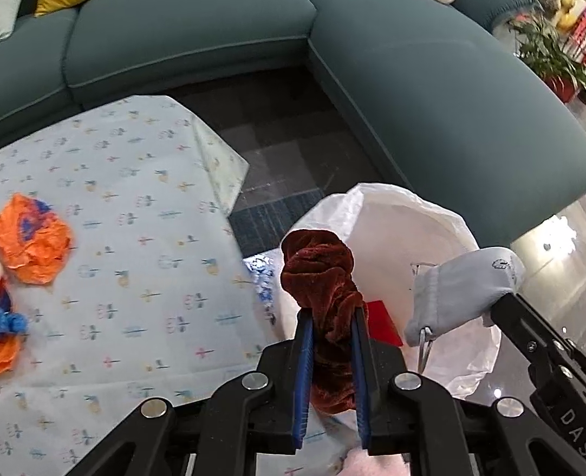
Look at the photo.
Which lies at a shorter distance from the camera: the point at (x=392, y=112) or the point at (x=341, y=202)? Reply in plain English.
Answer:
In this photo, of the point at (x=392, y=112) and the point at (x=341, y=202), the one closer to the camera is the point at (x=341, y=202).
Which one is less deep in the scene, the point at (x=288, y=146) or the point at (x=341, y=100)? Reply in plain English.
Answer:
Weighing the point at (x=288, y=146) against the point at (x=341, y=100) for camera distance, the nearer is the point at (x=341, y=100).
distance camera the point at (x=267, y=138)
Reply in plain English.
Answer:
Along the camera's viewing axis, the point at (x=267, y=138) is 1.023 meters out.
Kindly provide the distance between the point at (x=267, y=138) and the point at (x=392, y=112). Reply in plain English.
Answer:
The point at (x=267, y=138) and the point at (x=392, y=112) sit about 0.493 meters from each other.
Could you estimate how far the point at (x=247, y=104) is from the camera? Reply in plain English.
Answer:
The point at (x=247, y=104) lies at roughly 1.078 meters from the camera.
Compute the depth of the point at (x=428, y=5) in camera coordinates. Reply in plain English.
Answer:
Seen from the camera, the point at (x=428, y=5) lies at a depth of 0.859 meters.
